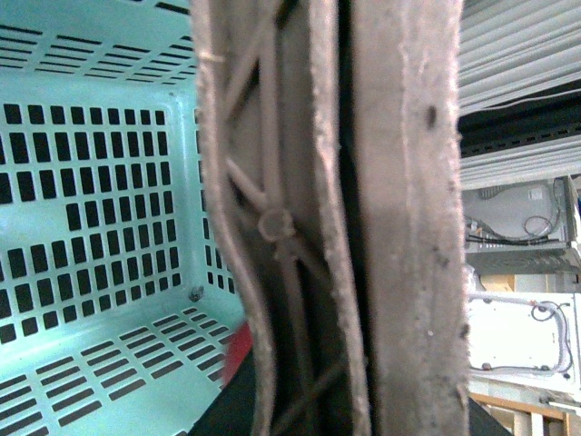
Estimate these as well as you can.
how far is the spot at column 93, row 245 from the spot at column 24, row 118 in real life
=> 0.101 meters.
Please tell me the depth of the spot at column 44, row 182 as seen from the camera.
=> 0.257 meters.
So how far away from us is the spot at column 24, row 118 in this picture?
=> 0.241 meters.
how far is the spot at column 103, row 90 from the spot at column 194, row 369 in real life
=> 0.219 meters.
